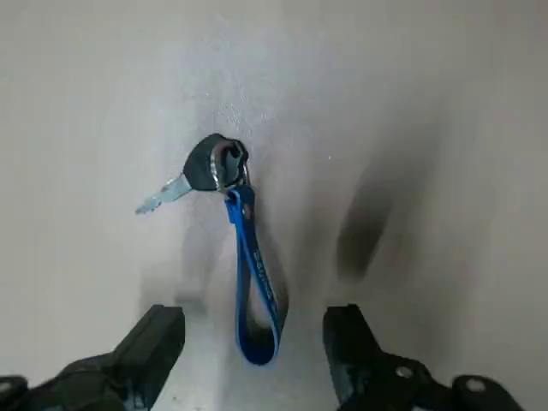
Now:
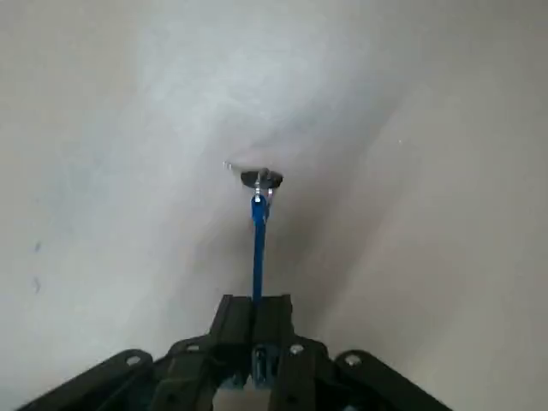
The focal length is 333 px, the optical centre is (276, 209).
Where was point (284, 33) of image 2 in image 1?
[117, 71]
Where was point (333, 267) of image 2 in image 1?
[304, 368]
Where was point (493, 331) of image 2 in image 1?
out of view
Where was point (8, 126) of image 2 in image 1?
out of view
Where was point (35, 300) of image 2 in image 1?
out of view
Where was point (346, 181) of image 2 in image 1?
[278, 244]
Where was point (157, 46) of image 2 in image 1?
out of view
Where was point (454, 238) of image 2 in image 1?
[472, 275]
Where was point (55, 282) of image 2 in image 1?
out of view
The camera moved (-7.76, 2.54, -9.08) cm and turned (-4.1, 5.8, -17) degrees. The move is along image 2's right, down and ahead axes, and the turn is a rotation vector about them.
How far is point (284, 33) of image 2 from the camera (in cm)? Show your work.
Match in image 1: (117, 71)
Lens distortion: small
Corrected for the turn = (117, 71) rotated by (4.1, -5.8, 17) degrees = (123, -15)
Parallax in x = 123 − 284 = -161 px
Pixels from centre = 123 − 276 = -153 px
Depth = (focal length × move right − pixels from centre × move ahead) / parallax = (333 × (-7.76) − (-153) × (-9.08)) / (-161) = (-2584.08 − 1389.24) / (-161) = -3973.32 / (-161) = 24.7 cm
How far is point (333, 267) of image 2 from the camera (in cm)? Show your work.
Match in image 1: (304, 368)
Lens distortion: small
Corrected for the turn = (304, 368) rotated by (4.1, -5.8, 17) degrees = (227, 337)
Parallax in x = 227 − 333 = -106 px
Pixels from centre = 227 − 276 = -49 px
Depth = (focal length × move right − pixels from centre × move ahead) / parallax = (333 × (-7.76) − (-49) × (-9.08)) / (-106) = (-2584.08 − 444.92) / (-106) = -3029 / (-106) = 28.6 cm
